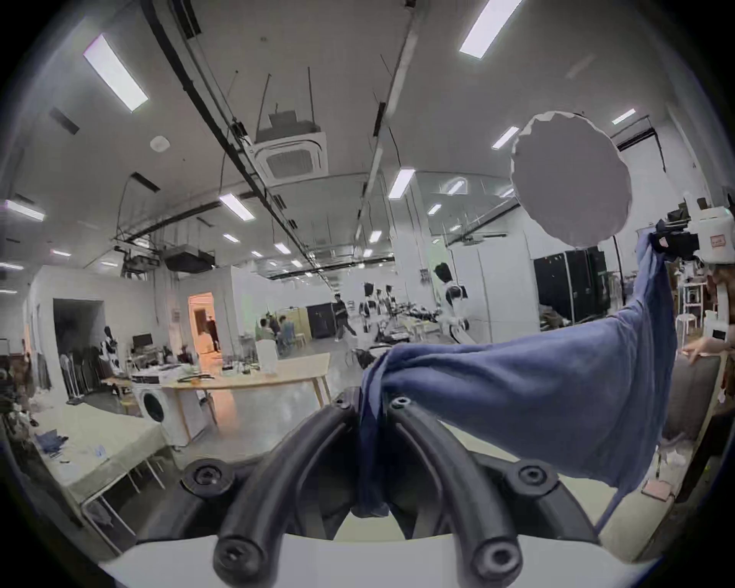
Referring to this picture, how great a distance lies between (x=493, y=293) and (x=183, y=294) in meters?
8.771

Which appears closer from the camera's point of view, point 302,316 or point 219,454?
point 219,454

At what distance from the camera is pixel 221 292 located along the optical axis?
19.469 feet

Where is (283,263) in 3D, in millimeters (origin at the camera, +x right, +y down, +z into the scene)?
(-3309, -1211, 8057)

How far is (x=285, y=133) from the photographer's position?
2.054 m

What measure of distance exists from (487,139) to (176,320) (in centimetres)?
1109.5

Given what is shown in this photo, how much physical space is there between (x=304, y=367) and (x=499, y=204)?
8.854m

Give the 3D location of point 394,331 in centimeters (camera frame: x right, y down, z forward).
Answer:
(64.5, 89.7, 515.5)

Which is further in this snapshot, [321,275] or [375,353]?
[321,275]

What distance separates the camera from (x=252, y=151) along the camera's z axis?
2.068m

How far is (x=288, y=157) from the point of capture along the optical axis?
238.1 centimetres

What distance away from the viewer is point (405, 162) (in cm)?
564.4

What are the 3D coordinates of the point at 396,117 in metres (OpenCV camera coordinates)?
(0.643, -3.970, 3.794)

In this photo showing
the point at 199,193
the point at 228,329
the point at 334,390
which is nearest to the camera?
the point at 334,390

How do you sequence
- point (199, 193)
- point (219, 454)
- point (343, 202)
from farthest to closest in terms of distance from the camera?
point (343, 202), point (199, 193), point (219, 454)

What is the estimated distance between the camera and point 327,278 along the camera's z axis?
27.567ft

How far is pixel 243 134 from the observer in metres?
3.375

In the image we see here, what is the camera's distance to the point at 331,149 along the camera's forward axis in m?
4.646

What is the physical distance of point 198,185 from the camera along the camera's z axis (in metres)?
4.267

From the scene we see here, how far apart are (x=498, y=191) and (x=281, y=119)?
27.223ft

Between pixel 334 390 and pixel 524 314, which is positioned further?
pixel 334 390

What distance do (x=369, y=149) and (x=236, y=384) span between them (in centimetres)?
576.8

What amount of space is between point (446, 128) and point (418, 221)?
2761mm
